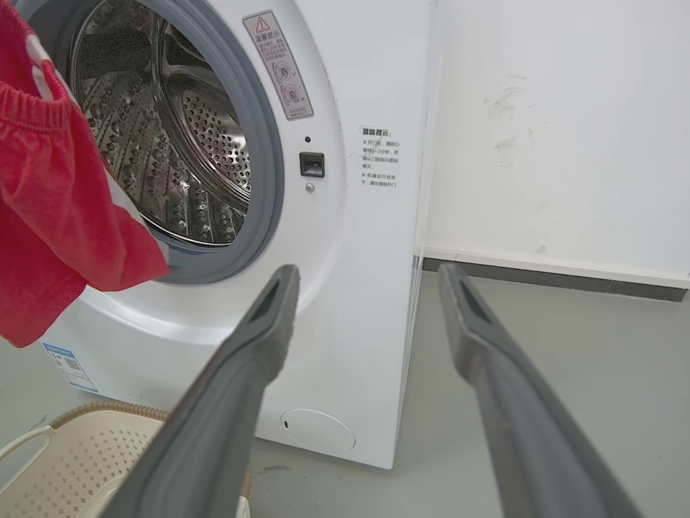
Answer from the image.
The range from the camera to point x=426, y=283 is 952 mm.
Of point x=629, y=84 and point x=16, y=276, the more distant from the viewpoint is point x=629, y=84.
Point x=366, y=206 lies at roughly 309 mm from the camera.
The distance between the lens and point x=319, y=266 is 374 mm.
